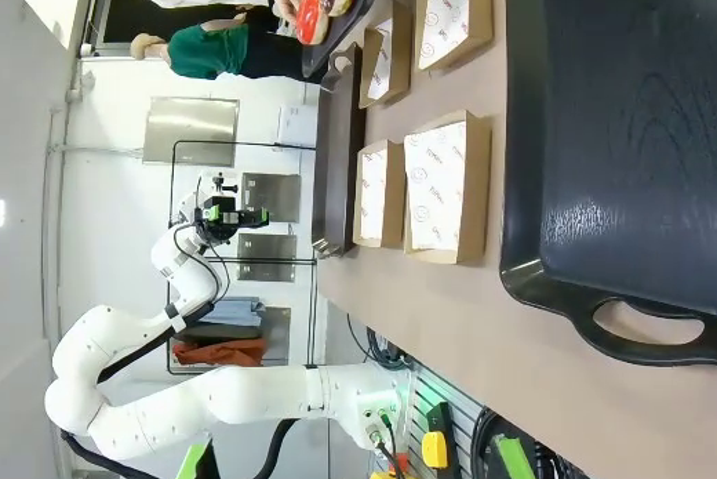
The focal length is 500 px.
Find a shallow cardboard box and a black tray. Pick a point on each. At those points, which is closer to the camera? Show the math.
Shallow cardboard box: pixel (393, 193), depth ≈ 64.3 cm
Black tray: pixel (641, 203), depth ≈ 26.0 cm
Comparison: 26.0 < 64.3
Closer to the camera: black tray
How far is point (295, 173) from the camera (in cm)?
448.5
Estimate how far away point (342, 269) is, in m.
0.930
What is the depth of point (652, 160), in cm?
24.8
